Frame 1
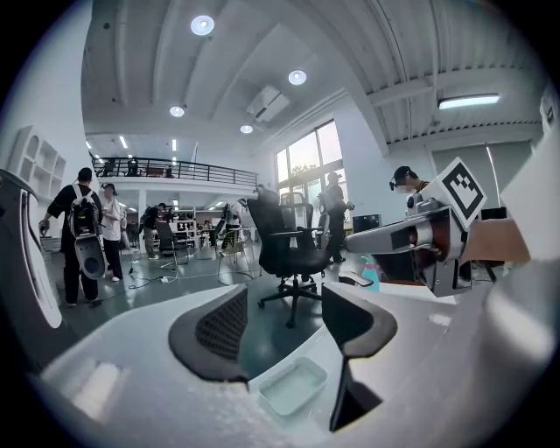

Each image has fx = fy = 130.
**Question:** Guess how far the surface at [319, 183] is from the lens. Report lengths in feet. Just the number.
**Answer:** 15.3

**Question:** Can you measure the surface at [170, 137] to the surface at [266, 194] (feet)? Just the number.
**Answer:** 21.3

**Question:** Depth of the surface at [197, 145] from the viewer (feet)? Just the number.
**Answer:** 16.2

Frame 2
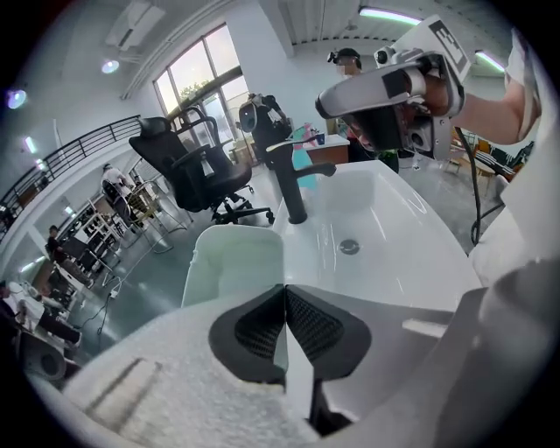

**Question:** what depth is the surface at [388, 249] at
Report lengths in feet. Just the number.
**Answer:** 1.0

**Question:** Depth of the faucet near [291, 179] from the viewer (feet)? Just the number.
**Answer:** 0.8

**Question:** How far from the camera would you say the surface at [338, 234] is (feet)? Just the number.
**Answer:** 1.3

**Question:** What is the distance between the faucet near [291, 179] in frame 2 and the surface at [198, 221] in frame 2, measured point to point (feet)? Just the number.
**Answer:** 5.8

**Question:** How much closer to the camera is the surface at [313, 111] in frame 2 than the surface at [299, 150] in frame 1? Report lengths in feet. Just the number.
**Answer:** 8.8

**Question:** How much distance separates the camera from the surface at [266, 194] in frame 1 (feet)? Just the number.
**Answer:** 4.2

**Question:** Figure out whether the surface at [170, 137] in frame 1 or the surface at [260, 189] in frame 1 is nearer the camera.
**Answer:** surface at [260, 189] in frame 1

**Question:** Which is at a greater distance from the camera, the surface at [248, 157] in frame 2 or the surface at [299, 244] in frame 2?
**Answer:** surface at [248, 157] in frame 2

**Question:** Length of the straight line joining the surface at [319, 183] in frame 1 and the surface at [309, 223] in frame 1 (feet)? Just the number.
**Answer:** 11.6

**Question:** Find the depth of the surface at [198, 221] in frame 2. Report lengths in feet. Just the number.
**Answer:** 5.2

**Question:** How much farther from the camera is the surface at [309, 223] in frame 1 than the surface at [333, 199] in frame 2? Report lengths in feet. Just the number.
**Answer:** 3.6

